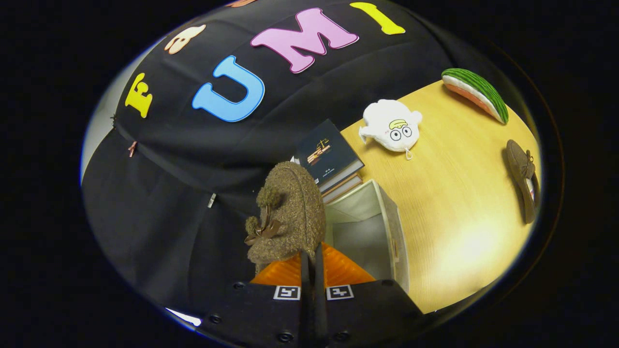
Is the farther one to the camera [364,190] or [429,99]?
[429,99]

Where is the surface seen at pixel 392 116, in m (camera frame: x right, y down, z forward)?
(0.211, -0.196, 0.357)

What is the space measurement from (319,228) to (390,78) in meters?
0.768

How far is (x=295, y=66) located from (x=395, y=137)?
1.633 ft

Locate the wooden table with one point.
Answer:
(459, 217)

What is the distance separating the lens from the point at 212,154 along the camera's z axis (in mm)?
744

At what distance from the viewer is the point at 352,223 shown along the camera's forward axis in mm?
389

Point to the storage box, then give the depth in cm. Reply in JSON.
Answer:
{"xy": [386, 212], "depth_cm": 20.1}

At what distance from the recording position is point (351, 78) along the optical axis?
1.719 ft

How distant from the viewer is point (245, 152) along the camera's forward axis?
30.57 inches

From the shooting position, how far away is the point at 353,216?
0.351 m

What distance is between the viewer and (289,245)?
120 millimetres

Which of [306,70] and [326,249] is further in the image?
[306,70]

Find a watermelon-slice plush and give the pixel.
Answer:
[476, 94]

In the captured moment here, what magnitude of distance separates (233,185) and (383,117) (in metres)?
0.925

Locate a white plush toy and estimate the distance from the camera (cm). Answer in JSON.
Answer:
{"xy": [392, 126], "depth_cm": 35.6}

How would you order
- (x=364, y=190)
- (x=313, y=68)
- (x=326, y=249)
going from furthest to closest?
(x=313, y=68)
(x=364, y=190)
(x=326, y=249)

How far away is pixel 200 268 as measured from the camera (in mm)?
556

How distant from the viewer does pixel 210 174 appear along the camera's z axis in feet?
2.731

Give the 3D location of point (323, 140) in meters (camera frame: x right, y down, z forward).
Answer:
(0.030, -0.145, 0.488)

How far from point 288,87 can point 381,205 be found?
0.624 m
